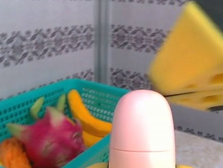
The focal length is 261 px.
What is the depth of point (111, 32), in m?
0.78
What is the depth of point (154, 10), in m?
0.70
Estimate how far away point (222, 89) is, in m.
0.12
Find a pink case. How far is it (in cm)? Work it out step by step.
Position in the image: (142, 157)
Opposite edges: (109, 163), (175, 163)
Size in pixels = 175 − 109 = 66 px
True size ≈ 1.9 cm
Depth = focal length × true size ÷ size in pixels = 261 × 1.9 ÷ 66 = 7.5 cm
